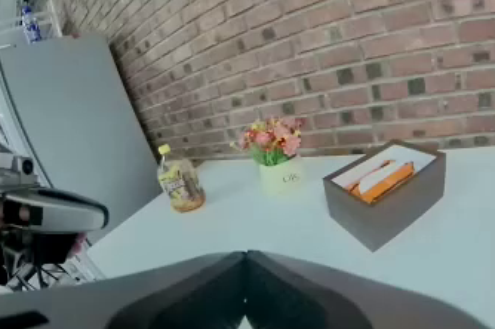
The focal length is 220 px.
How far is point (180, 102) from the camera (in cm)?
94.8
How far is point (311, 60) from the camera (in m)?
0.60
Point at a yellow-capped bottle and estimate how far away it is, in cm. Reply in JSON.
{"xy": [180, 181], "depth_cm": 59.9}
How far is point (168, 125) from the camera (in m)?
1.06
